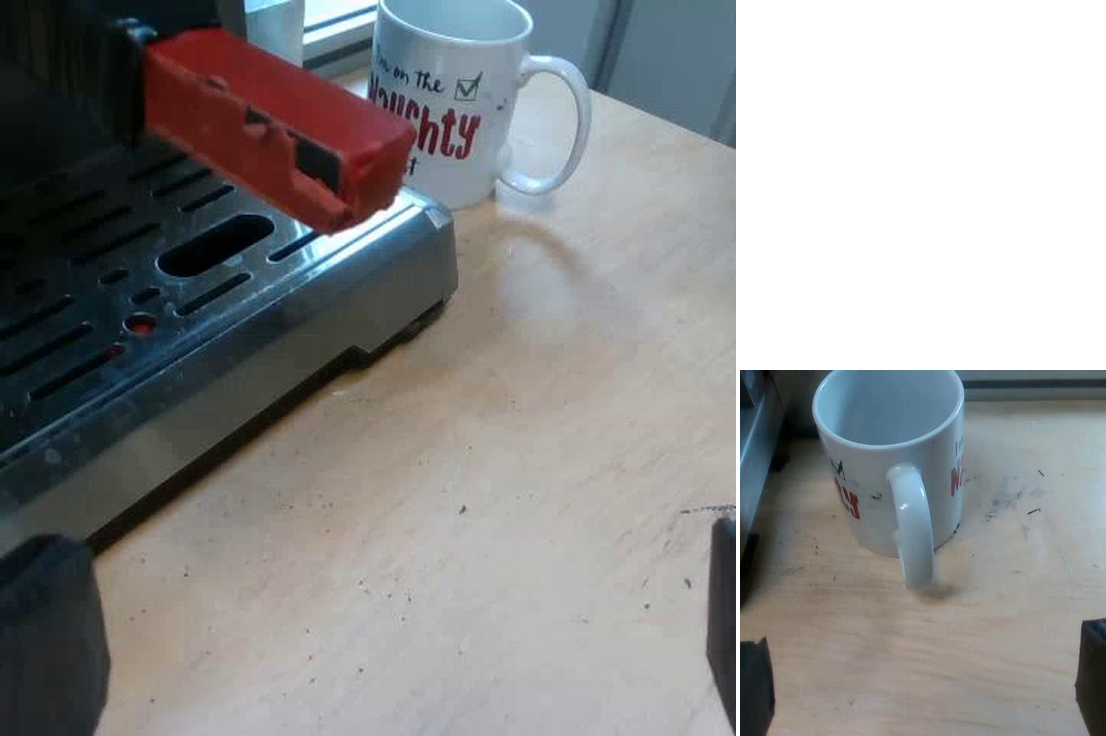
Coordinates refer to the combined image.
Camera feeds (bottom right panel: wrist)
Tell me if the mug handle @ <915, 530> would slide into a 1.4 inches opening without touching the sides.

yep

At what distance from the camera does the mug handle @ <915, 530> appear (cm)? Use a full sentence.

From the viewpoint of this photo, the mug handle @ <915, 530> is 23.2 centimeters away.

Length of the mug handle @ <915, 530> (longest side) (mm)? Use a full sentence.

The real-world length of the mug handle @ <915, 530> comes to approximately 68 millimeters.

